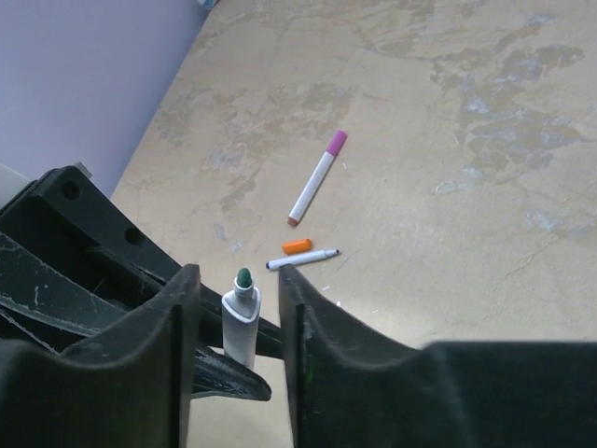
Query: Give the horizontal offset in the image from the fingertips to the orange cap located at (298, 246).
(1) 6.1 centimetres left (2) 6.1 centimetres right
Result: (2) 6.1 centimetres right
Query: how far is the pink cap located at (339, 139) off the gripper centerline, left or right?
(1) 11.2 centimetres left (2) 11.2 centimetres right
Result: (2) 11.2 centimetres right
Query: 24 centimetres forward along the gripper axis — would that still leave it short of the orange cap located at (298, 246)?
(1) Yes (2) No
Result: (2) No
